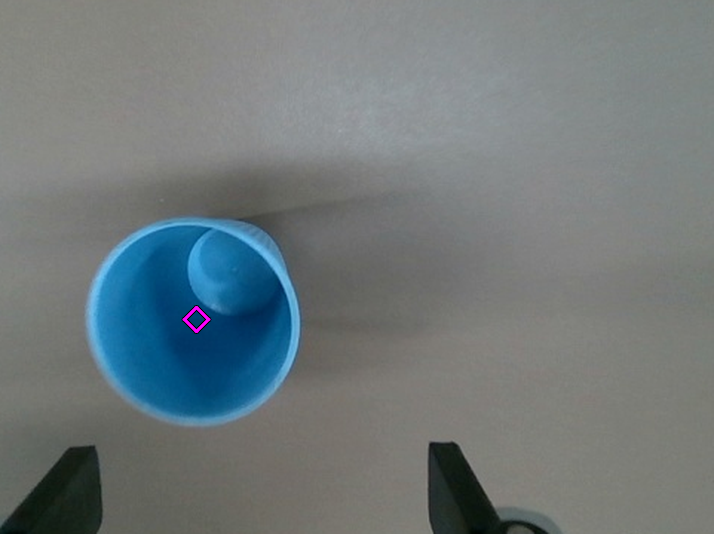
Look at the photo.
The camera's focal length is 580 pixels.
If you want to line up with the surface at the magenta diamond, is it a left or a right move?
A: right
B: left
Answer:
B
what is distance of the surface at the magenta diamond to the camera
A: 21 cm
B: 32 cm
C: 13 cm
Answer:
B
